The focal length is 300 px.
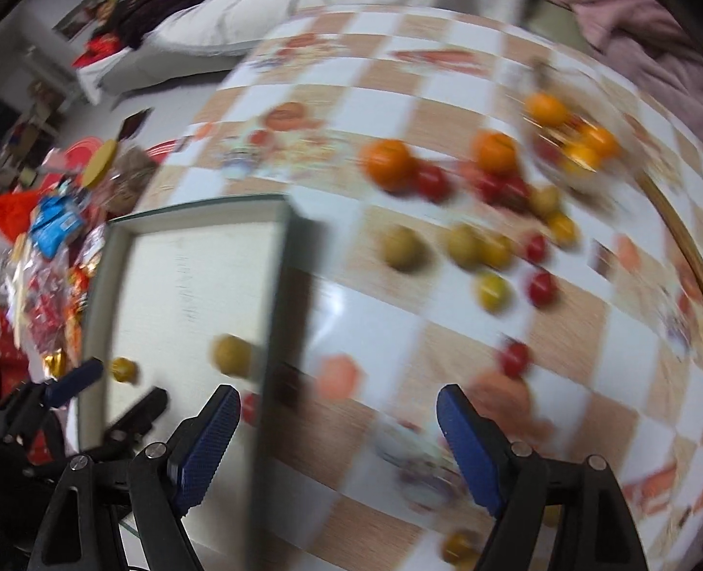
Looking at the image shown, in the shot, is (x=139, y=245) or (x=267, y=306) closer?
(x=267, y=306)

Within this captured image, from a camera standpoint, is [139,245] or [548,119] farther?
[139,245]

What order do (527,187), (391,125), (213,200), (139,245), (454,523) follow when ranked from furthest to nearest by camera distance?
(139,245)
(391,125)
(213,200)
(527,187)
(454,523)

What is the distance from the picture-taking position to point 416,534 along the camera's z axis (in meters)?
0.14

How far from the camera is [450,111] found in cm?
22.1

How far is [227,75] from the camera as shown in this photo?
1.21 m

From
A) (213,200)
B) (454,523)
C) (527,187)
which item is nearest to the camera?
(454,523)

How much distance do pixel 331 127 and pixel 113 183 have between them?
0.44 meters

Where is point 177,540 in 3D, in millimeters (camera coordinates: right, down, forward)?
(-36, 53, 37)

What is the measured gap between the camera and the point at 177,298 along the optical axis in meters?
0.22

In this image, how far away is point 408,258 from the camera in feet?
0.58

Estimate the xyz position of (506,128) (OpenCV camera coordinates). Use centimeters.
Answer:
(13.4, -13.8, 20.7)

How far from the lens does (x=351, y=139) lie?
0.23 meters

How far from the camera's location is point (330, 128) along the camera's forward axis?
0.784 ft

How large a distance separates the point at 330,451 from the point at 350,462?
0.048ft

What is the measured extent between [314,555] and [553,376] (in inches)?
8.21

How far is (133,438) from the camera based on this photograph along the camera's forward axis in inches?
4.22

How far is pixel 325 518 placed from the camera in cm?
15.7

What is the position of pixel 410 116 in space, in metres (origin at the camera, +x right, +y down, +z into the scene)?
(0.053, -0.148, 0.227)

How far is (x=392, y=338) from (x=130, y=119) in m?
2.14

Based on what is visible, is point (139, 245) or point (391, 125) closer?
point (391, 125)

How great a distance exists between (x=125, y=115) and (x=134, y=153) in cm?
195.1

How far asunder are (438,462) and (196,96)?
5.952 feet
